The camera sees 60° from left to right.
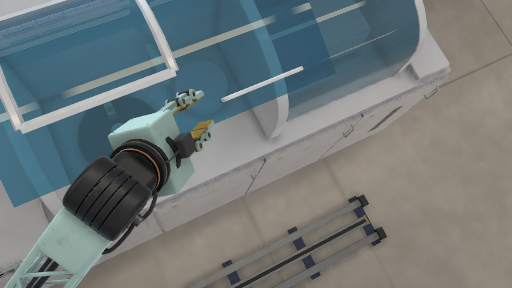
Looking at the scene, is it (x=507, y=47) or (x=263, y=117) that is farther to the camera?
(x=507, y=47)

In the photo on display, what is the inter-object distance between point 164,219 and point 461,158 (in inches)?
82.15

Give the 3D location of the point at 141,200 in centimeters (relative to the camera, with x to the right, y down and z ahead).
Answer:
(-14.6, 7.2, 56.2)

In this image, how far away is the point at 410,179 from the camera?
115.03 inches

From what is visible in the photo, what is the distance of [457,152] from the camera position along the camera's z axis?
3.031 m

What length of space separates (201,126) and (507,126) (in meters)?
2.961

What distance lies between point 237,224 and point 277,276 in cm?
38.7

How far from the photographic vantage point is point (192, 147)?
0.706 meters

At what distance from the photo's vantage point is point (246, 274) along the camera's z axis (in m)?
2.595

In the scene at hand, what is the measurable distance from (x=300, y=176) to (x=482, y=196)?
1252 millimetres

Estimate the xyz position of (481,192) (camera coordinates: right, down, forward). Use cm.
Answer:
(151.9, 32.7, 296.5)

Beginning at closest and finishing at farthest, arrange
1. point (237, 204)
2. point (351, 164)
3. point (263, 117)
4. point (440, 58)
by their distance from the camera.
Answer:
point (263, 117)
point (440, 58)
point (237, 204)
point (351, 164)

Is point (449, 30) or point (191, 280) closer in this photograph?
point (191, 280)

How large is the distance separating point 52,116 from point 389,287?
2356 millimetres

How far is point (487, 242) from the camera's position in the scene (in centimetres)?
286.4

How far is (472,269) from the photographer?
279.6 cm

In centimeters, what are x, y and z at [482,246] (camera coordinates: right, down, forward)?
(146.7, 66.4, 285.1)

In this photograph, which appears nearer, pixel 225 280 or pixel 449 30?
pixel 225 280

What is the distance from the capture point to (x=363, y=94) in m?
2.027

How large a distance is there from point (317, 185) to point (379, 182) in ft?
1.380

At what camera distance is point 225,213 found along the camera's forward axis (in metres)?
2.685

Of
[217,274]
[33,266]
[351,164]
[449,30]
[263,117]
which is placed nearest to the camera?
[33,266]

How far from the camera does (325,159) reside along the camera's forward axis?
2.881m
